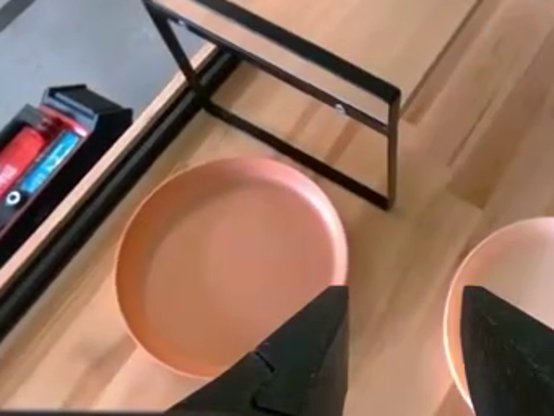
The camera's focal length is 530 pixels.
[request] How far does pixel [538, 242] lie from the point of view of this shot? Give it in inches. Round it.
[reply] 16
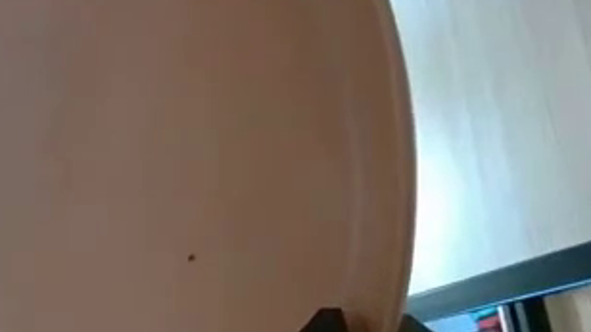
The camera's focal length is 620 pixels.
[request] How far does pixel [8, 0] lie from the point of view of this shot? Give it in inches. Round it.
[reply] 5
